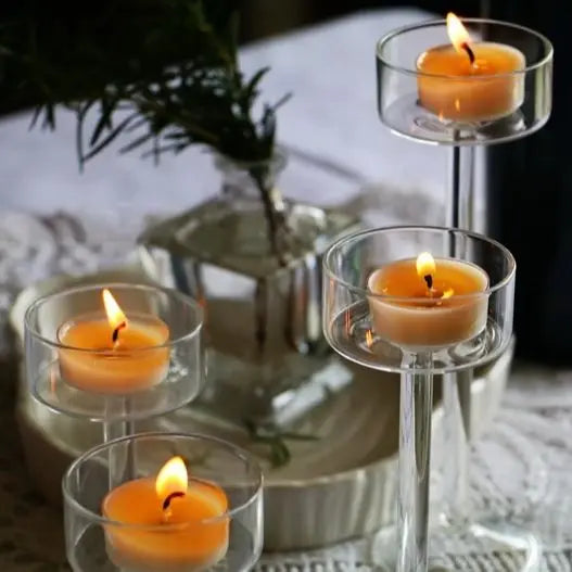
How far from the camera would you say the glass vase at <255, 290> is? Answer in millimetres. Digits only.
896
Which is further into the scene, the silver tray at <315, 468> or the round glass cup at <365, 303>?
silver tray
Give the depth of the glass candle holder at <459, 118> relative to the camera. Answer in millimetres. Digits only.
763
